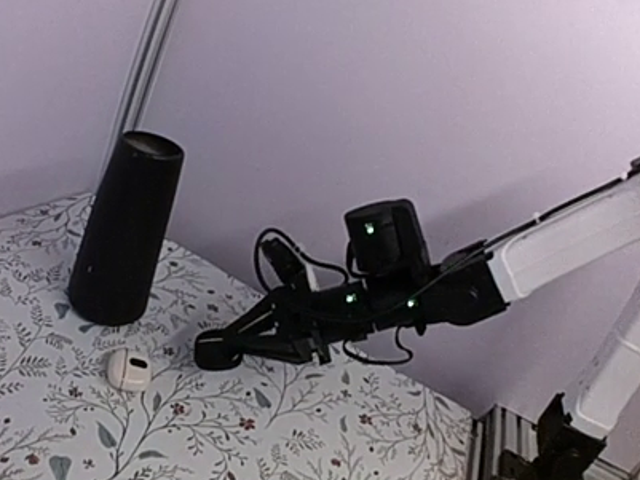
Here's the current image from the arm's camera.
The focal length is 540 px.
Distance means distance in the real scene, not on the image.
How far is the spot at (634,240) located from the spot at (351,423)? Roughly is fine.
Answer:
Roughly 373 mm.
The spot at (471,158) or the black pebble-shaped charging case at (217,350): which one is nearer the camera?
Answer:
The nearer one is the black pebble-shaped charging case at (217,350).
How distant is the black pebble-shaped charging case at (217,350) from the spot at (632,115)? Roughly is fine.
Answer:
595 mm or so.
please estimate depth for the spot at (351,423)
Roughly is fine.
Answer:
620 mm or so.
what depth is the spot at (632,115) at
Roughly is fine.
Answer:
It's 629 mm away.
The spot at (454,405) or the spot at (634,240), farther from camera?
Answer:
The more distant is the spot at (454,405).
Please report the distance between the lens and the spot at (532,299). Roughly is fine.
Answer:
About 735 mm.
